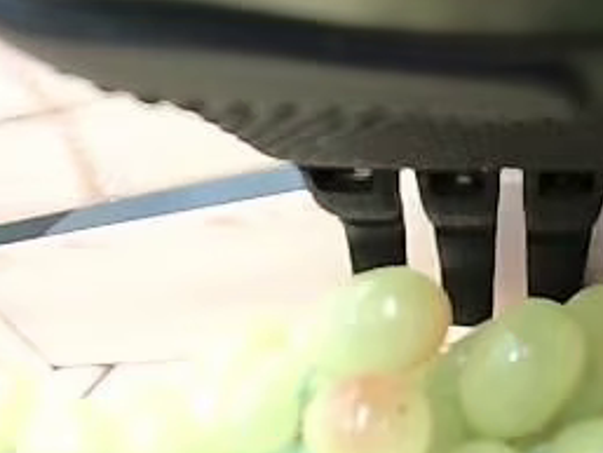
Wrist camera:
**Question:** the depth at pixel (x=404, y=34)?
**Answer:** ~6.0 centimeters.

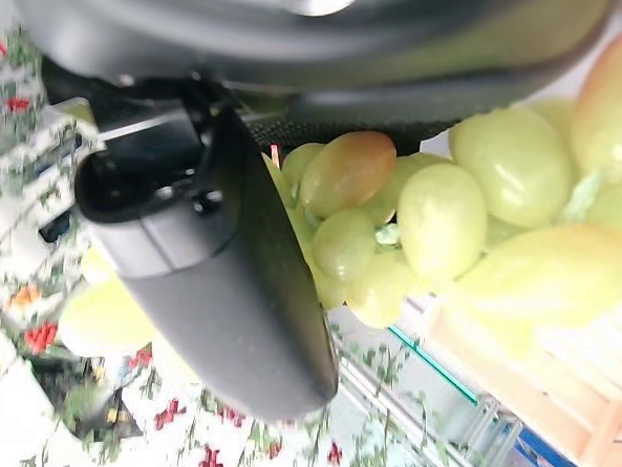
**Question:** the depth at pixel (x=101, y=91)?
**Answer:** ~5.0 centimeters.

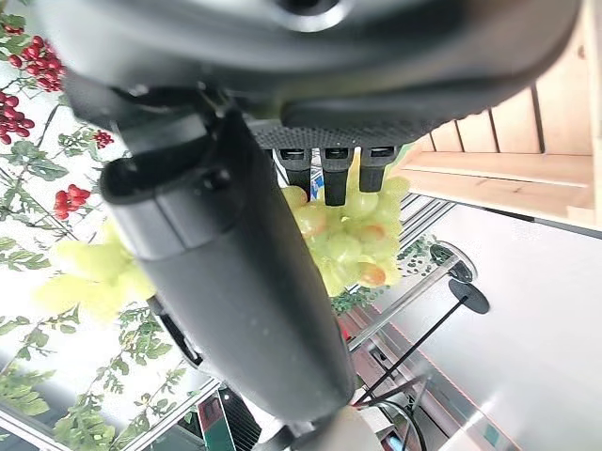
**Question:** the depth at pixel (x=307, y=250)?
**Answer:** ~8.2 centimeters.

